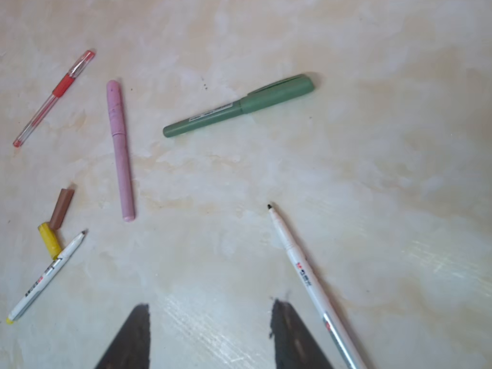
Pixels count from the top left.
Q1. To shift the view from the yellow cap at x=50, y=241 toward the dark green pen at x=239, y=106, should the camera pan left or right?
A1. right

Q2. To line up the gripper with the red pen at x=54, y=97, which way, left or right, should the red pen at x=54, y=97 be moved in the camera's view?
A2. right

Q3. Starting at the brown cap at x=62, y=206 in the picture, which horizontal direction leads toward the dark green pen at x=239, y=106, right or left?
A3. right

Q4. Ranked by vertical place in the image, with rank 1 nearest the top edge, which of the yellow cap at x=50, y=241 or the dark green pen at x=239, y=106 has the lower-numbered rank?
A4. the dark green pen

